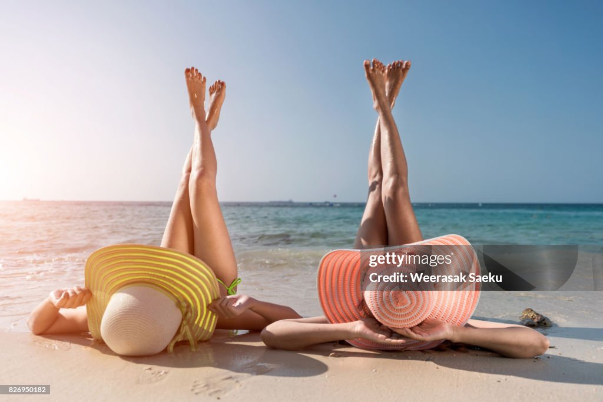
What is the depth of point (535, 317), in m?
3.236
